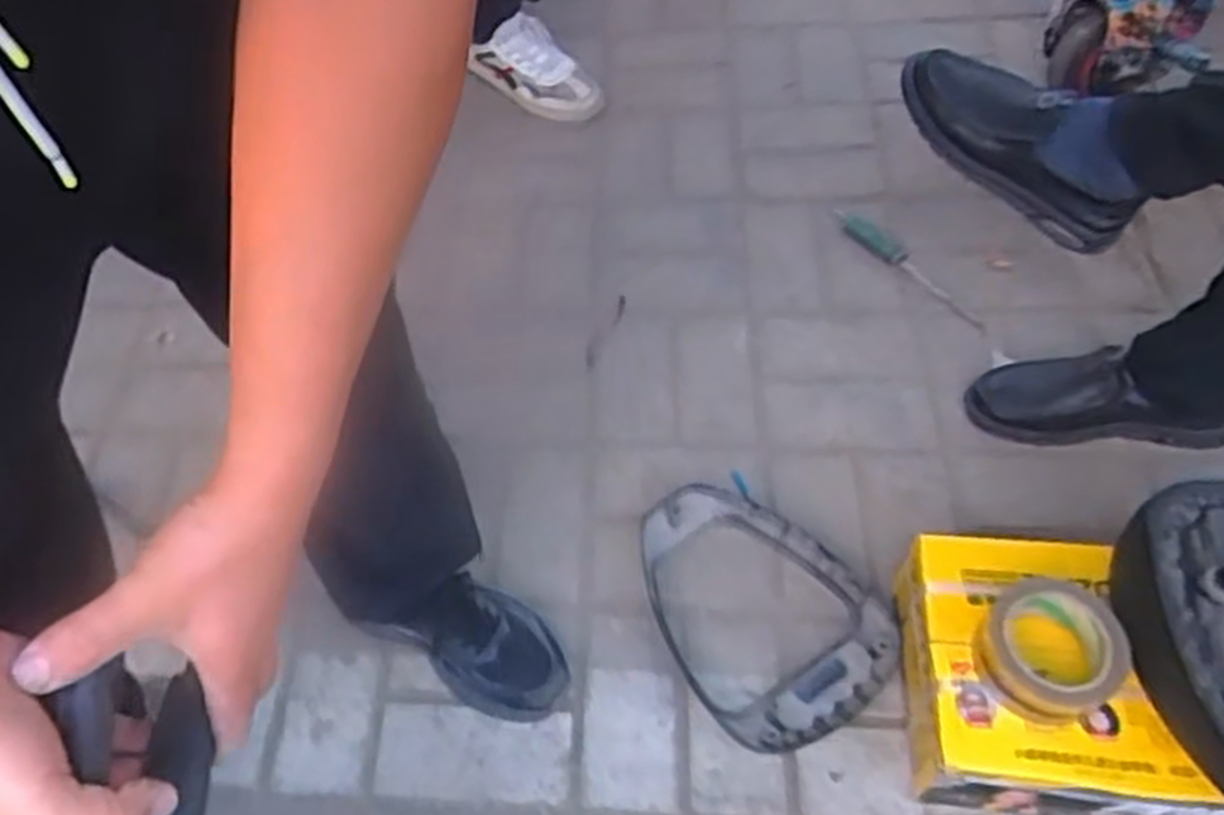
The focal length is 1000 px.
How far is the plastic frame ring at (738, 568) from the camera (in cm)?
100.4
